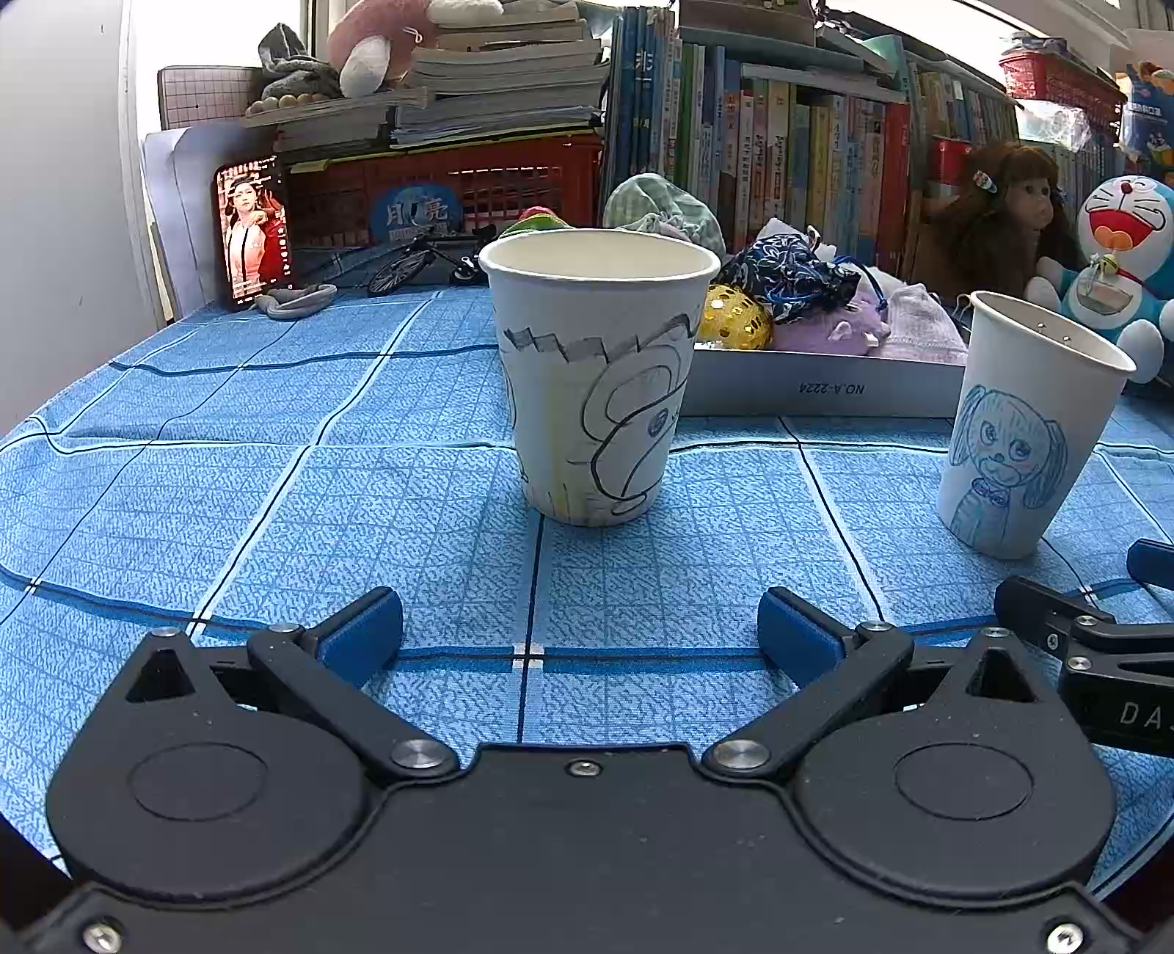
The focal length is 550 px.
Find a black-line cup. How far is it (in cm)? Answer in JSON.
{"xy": [597, 374], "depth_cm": 15.5}
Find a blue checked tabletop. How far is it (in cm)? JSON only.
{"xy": [221, 515], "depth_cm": 18.5}
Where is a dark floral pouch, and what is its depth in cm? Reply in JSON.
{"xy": [790, 277], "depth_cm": 29.6}
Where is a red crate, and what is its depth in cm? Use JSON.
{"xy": [461, 186], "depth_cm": 50.4}
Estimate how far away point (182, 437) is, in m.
0.235
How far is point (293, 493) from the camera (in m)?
0.198
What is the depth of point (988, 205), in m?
0.426
